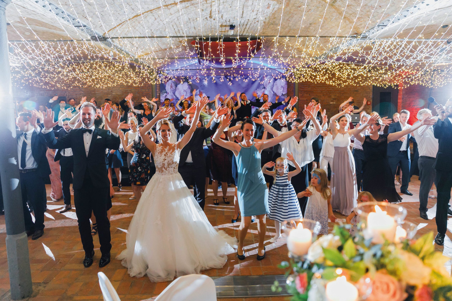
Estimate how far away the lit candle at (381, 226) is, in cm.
81.7
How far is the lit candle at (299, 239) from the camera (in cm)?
91.0
